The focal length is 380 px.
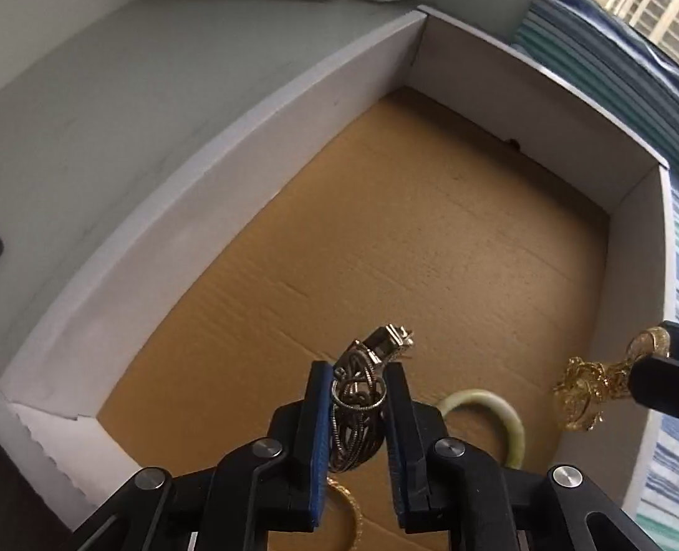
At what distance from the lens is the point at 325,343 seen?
0.838ft

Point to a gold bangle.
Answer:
(345, 536)

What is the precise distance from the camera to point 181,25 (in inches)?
16.74

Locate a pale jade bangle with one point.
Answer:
(507, 424)

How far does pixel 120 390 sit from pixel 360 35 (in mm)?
502

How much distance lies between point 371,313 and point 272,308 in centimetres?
7.0

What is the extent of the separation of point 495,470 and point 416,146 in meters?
0.332

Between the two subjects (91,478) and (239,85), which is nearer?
(91,478)

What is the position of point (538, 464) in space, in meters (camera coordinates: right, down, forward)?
(0.146, 0.140, 0.231)

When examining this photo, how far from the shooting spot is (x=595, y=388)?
0.386 feet

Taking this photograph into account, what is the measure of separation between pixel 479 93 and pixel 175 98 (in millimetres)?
325

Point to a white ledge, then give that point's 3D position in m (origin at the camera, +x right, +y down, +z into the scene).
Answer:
(108, 100), at (-0.264, -0.197, 0.345)

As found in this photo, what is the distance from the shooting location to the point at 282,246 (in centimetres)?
28.4

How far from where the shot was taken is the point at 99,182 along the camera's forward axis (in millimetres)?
296

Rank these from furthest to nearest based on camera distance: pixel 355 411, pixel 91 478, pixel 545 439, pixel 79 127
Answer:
pixel 79 127
pixel 545 439
pixel 91 478
pixel 355 411

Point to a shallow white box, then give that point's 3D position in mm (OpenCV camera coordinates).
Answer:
(208, 175), at (-73, -55, 199)

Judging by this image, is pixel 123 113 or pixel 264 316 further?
pixel 123 113

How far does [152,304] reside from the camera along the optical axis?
0.729 ft

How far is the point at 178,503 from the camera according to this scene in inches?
2.53

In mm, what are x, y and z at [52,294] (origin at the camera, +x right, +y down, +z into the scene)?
(-231, 15, 245)

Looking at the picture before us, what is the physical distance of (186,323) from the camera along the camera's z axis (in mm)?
248
